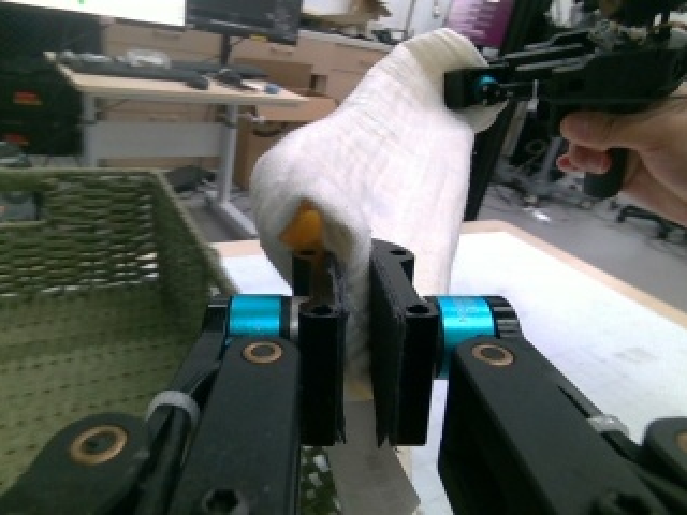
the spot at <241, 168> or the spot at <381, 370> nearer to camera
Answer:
The spot at <381, 370>
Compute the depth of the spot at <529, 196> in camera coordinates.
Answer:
Approximately 3.64 meters
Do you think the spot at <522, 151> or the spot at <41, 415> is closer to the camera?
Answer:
The spot at <41, 415>
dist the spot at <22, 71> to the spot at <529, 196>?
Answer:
Approximately 3.39 meters
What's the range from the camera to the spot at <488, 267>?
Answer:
Approximately 0.66 meters
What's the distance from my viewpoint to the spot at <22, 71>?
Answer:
Approximately 2.29 meters
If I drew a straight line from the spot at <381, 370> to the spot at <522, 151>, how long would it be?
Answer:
Approximately 4.53 meters
